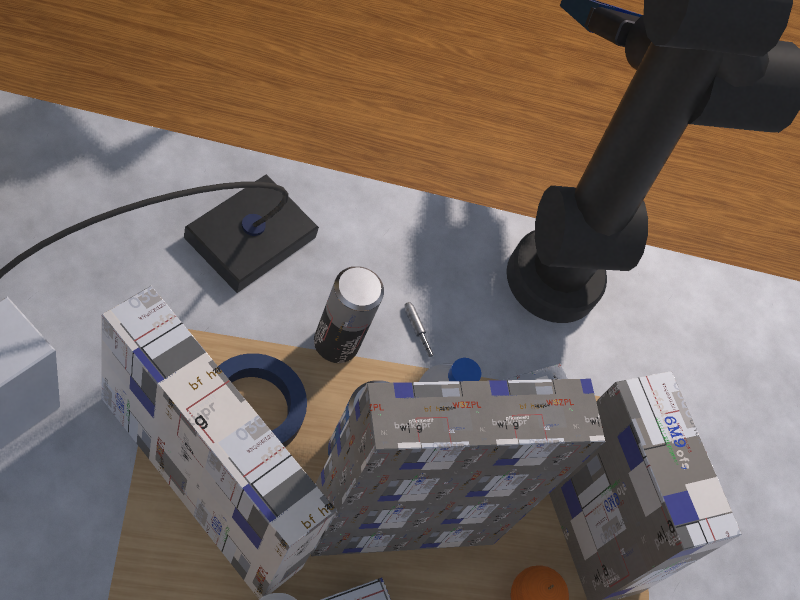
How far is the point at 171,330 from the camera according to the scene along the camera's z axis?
975 millimetres

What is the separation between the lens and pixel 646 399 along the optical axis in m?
1.028

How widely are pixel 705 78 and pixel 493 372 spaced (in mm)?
420

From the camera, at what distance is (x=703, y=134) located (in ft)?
8.636

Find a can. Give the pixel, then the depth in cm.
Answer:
(348, 314), 111.2 cm

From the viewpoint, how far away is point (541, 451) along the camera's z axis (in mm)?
898

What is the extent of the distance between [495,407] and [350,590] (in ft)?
0.970

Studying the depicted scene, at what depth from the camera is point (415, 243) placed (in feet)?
4.326

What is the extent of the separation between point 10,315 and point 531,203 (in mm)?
1561

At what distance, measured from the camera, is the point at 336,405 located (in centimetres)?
118.8

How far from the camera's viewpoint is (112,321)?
3.167ft

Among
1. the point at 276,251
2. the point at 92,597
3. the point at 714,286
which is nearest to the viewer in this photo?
the point at 92,597

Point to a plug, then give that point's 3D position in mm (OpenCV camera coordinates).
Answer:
[417, 326], at (20, 31, 1249)

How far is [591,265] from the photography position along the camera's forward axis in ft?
4.005

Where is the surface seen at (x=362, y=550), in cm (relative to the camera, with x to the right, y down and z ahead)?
(-3.9, 25.8, 110.5)

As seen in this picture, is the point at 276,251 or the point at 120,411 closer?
the point at 120,411

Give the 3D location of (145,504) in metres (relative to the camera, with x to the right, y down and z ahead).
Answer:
(-0.257, 0.207, 1.085)

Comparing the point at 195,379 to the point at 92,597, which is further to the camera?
the point at 92,597

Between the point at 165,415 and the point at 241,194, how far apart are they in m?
0.362
